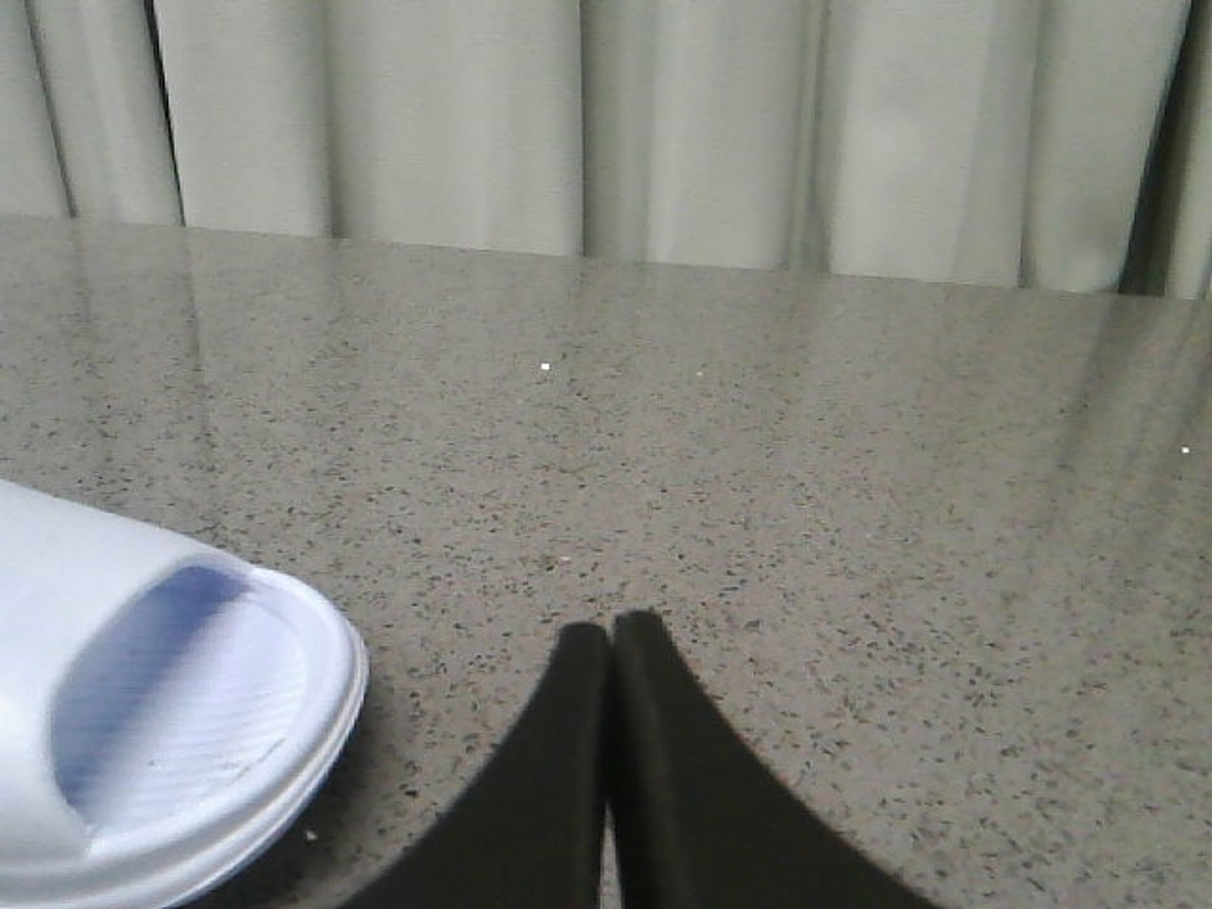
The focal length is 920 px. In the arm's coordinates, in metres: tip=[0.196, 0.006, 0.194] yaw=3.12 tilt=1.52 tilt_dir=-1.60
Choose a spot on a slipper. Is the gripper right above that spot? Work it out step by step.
Slipper: pixel (154, 720)
Going straight down, the gripper lands: below the picture
Gap right in the picture ≈ -0.090 m
Gap up in the picture ≈ 0.057 m
Picture right, in the arm's axes = (cos(yaw), sin(yaw)) = (cos(3.12), sin(3.12)) = (-1.000, 0.022)
Picture up, in the arm's axes = (-sin(yaw), cos(yaw)) = (-0.022, -1.000)
Move = gap right · picture right + gap up · picture up = -0.090 · (-1.000, 0.022) + 0.057 · (-0.022, -1.000) = (0.089, -0.059) m
New position = tip + move = (0.196, 0.006) + (0.089, -0.059) = (0.285, -0.053) m
Distance to move = √(0.089² + (-0.059)²) = 0.107 m
Lined up (within 0.02 m)? 0.107 ≥ 0.02, so no
